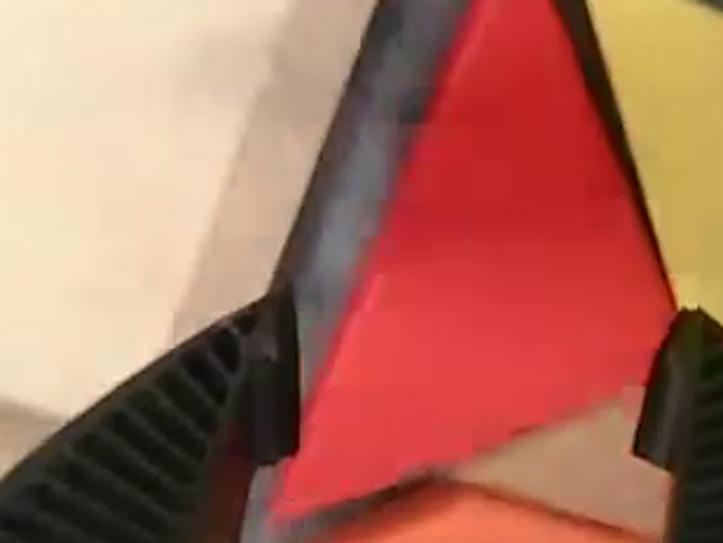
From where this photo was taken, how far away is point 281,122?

Roughly 13.4 cm from the viewpoint.

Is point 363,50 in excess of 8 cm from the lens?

Yes

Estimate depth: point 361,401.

It's 15.7 cm away.

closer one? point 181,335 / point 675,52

Point 675,52 sits closer.

